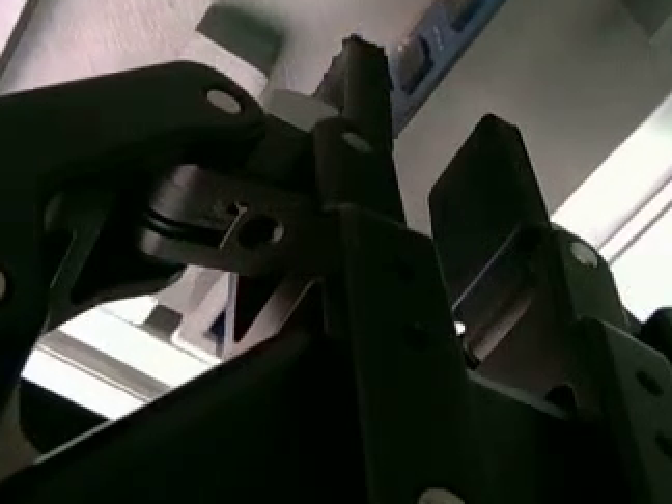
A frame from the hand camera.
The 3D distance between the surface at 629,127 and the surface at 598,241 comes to 33 millimeters.
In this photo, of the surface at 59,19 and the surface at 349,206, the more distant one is the surface at 59,19.
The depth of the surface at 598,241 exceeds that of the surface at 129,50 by 27 millimeters.
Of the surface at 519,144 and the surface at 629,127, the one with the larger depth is the surface at 629,127.
